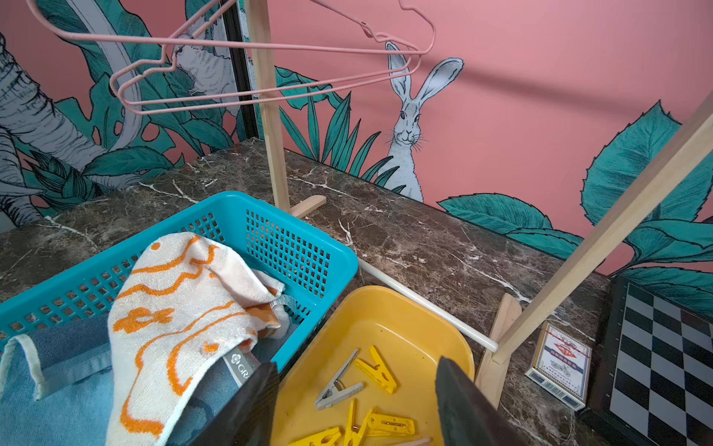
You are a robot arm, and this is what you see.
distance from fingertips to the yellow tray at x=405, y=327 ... 27.1 centimetres
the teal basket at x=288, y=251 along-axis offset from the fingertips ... 26.3 centimetres
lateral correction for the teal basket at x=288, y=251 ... left
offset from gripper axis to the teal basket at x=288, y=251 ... 10.1 centimetres left, then 11.1 centimetres down
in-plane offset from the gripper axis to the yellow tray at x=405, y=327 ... 7.0 centimetres right, then 18.0 centimetres down
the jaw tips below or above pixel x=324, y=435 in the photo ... above
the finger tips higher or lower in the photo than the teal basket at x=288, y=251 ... lower
